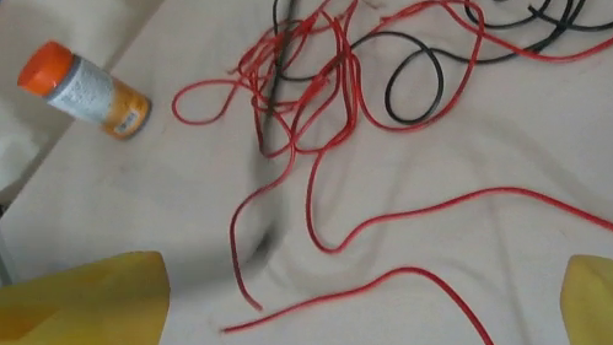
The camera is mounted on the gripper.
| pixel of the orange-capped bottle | (85, 91) |
